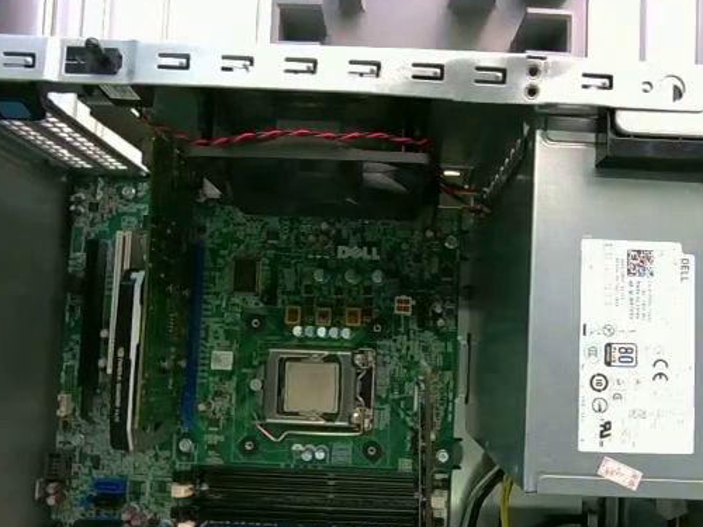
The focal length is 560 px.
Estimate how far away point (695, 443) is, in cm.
20.2
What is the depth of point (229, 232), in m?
0.346
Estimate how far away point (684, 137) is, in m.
0.195
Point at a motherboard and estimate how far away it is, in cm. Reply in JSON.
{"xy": [248, 353], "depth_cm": 34.3}
